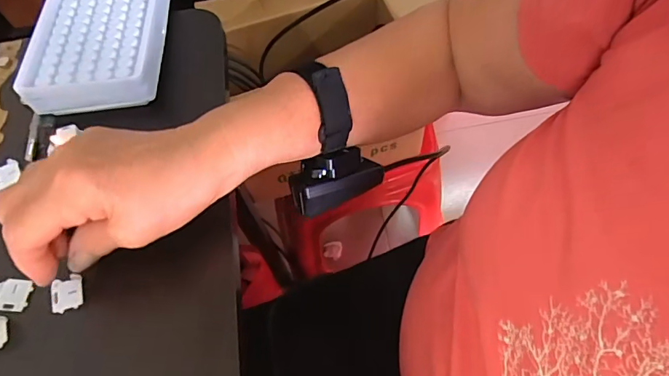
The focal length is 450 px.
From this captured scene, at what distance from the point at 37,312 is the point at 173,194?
129mm

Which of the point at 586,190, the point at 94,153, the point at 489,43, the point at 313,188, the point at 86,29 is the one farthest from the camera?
the point at 86,29

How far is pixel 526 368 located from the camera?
0.214 metres

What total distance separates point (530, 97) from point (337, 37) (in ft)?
1.416

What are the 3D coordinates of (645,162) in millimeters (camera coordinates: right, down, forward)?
(126, -10, 182)

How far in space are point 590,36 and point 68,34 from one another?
0.385 m

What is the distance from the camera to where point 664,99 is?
17.7cm

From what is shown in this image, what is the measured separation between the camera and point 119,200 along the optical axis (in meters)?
0.243

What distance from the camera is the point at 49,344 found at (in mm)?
289

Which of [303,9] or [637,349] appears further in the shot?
[303,9]

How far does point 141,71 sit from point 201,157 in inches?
5.14

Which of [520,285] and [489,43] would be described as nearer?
[520,285]

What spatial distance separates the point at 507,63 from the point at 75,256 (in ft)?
1.008

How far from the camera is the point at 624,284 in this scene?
18.7 cm

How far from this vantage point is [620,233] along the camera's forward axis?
18.9cm

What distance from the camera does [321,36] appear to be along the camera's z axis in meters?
0.693

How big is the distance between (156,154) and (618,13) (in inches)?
9.69

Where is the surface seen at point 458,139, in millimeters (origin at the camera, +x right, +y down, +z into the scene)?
(170, -68, 617)

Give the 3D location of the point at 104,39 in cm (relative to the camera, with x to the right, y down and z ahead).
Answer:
(-19.0, -12.3, 36.7)

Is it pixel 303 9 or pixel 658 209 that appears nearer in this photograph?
pixel 658 209

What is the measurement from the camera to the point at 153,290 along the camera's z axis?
1.009 ft

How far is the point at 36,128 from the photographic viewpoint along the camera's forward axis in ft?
1.185

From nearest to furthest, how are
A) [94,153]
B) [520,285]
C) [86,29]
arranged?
[520,285], [94,153], [86,29]
